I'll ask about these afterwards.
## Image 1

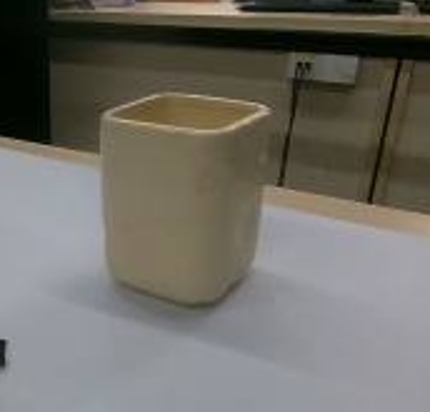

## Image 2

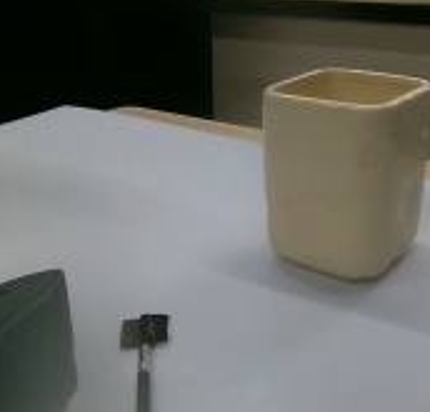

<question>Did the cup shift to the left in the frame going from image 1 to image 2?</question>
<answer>no</answer>
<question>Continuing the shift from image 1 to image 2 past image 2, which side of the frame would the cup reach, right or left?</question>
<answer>right</answer>
